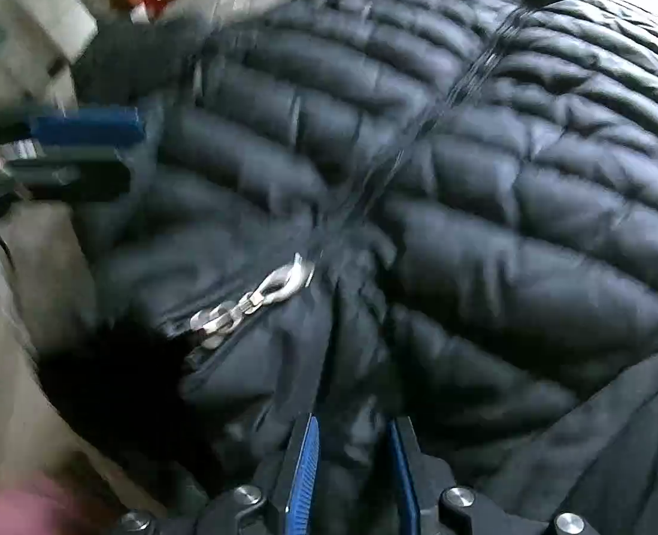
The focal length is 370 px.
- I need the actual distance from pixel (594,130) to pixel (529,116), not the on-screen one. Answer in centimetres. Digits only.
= 3.9
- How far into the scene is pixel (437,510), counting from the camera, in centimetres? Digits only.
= 6.6
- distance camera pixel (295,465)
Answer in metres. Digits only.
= 0.086
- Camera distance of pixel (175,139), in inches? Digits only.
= 7.3
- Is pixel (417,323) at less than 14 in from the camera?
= yes
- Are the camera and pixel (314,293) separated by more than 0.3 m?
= no
